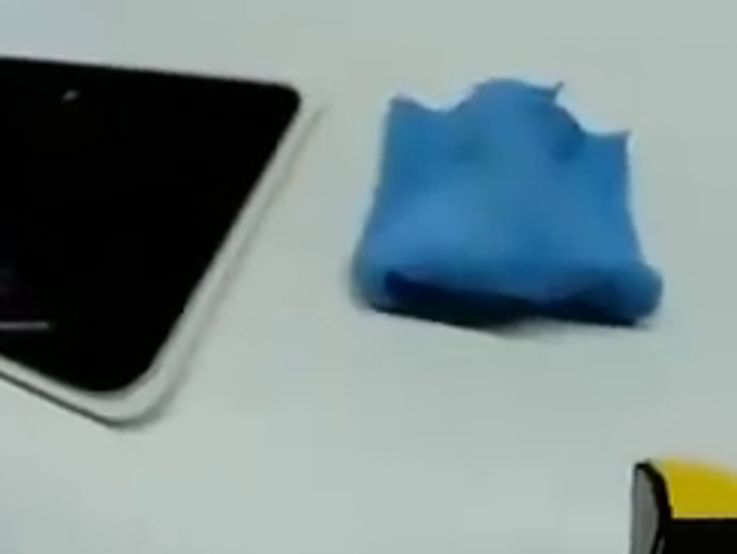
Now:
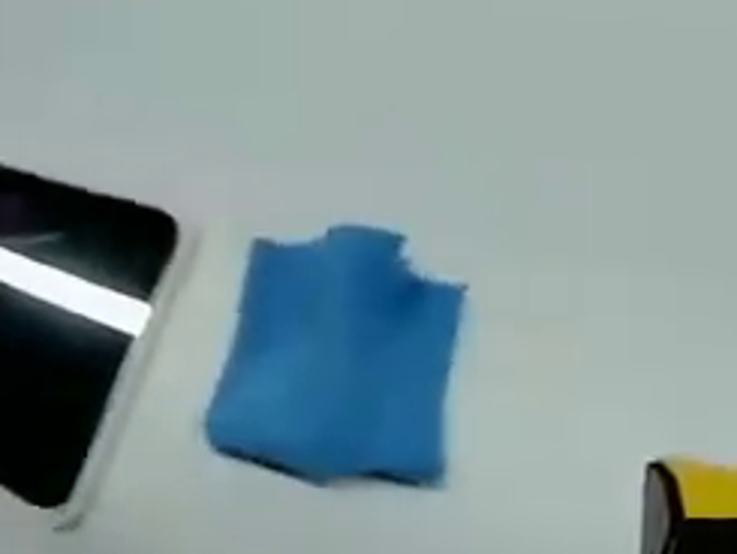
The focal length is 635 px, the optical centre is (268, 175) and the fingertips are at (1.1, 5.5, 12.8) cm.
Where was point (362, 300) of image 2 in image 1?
[527, 143]
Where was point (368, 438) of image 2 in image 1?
[572, 252]
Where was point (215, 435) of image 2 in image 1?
[368, 272]
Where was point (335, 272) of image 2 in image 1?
[491, 120]
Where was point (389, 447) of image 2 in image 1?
[597, 263]
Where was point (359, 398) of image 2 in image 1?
[551, 216]
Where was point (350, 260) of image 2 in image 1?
[506, 109]
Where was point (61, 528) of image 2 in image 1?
[133, 421]
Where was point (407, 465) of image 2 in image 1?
[621, 282]
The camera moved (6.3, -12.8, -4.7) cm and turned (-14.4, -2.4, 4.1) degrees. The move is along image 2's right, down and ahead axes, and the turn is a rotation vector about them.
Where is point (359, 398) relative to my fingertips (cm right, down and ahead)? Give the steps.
In image 1: (551, 216)
Lens distortion: large, but it has little effect on this depth
Without the rotation = (551, 216) rotated by (14.4, 2.4, -4.1) degrees = (586, 32)
Parallax in y = 32 - 398 = -366 px
Pixels from centre = 32 - 175 = -143 px
Depth = (focal length * move down - pixels from centre * move ahead) / parallax = (635 * (-12.8) - (-143) * (-4.7)) / (-366) = (-8128 - 672.1) / (-366) = -8800.1 / (-366) = 24.0 cm
Right of the camera ~ 3.6 cm
Down from the camera ~ 8.9 cm
From the fingertips = (right, down, depth) - fingertips = (3.6, 8.9, 24.0) - (1.1, 5.5, 12.8) = (2.5, 3.4, 11.2) cm
If I closed now, would that point be between the fingertips? no
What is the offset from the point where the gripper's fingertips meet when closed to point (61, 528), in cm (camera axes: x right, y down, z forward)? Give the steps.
In image 1: (133, 421)
Lens distortion: too large to triangulate
Depth by eye ~ 24.6 cm
Right of the camera ~ -9.4 cm
Down from the camera ~ 16.1 cm
From the fingertips = (right, down, depth) - fingertips = (-9.4, 16.1, 24.6) - (1.1, 5.5, 12.8) = (-10.5, 10.6, 11.8) cm
If I closed now, would that point be between the fingertips? no
